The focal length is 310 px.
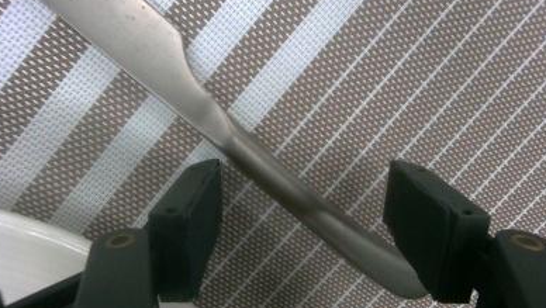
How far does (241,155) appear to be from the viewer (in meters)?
0.107

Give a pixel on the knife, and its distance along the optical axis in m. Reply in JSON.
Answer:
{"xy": [261, 159], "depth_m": 0.109}

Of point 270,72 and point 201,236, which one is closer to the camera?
point 201,236

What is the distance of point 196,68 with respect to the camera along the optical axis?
0.334ft

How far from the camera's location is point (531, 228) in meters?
0.132

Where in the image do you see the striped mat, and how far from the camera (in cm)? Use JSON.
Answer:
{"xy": [429, 80], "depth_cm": 11.3}

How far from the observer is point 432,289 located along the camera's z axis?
73 mm

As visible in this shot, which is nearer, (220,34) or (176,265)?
(176,265)

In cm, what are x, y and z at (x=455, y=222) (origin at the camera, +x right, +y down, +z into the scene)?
(4.1, 1.6, 6.8)

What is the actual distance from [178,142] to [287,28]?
54 millimetres

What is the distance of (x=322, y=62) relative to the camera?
0.106 meters

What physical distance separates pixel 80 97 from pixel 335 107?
8.5 centimetres

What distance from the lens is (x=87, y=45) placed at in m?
0.096

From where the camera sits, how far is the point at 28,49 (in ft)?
0.309

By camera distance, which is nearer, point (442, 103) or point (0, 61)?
point (0, 61)

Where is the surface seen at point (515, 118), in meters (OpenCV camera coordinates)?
(0.097, -0.014, 0.121)

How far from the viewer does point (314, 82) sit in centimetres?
10.7

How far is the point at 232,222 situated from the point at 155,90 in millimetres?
54

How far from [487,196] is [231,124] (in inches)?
4.33
